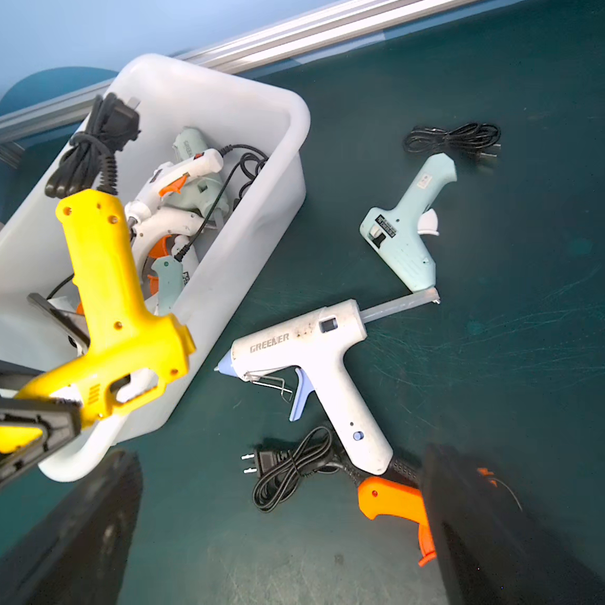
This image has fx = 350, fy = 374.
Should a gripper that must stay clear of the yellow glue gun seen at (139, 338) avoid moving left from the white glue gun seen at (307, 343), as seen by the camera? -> yes
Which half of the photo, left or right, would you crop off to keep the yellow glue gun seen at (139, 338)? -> right
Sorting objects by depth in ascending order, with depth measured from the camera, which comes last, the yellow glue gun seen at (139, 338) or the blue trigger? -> the blue trigger
